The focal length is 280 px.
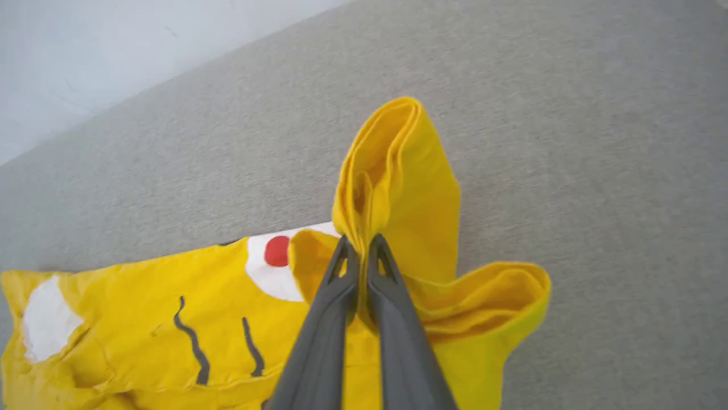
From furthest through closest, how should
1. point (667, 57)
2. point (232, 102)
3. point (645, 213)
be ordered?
point (232, 102), point (667, 57), point (645, 213)

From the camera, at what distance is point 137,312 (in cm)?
19.6

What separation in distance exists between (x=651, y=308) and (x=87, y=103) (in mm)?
781

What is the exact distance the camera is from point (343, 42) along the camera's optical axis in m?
0.271

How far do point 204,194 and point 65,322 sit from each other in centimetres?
14.6

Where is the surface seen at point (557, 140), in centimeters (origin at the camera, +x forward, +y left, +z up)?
(17.6, -12.4, 4.1)

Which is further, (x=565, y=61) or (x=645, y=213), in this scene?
(x=565, y=61)

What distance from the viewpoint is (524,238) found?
0.524 feet

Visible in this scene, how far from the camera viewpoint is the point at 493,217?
0.549 feet

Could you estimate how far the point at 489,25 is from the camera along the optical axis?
23.0 cm

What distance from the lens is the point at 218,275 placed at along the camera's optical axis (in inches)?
7.46

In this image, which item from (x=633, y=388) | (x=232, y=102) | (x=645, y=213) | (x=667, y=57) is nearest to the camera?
(x=633, y=388)

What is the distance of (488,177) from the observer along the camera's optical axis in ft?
0.579

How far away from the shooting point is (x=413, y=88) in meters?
0.221

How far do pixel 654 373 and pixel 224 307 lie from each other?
23.7 cm

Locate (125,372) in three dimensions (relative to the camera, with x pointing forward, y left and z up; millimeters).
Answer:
(181, 159, -112)

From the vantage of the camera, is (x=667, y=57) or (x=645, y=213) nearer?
(x=645, y=213)

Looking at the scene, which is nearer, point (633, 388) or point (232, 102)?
point (633, 388)

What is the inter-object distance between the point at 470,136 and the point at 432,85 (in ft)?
0.187

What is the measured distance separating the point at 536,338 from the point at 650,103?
0.547 ft

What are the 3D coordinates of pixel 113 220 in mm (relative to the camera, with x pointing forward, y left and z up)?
(251, 228, -14)

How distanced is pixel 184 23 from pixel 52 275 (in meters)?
0.370

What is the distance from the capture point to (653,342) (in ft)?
0.427
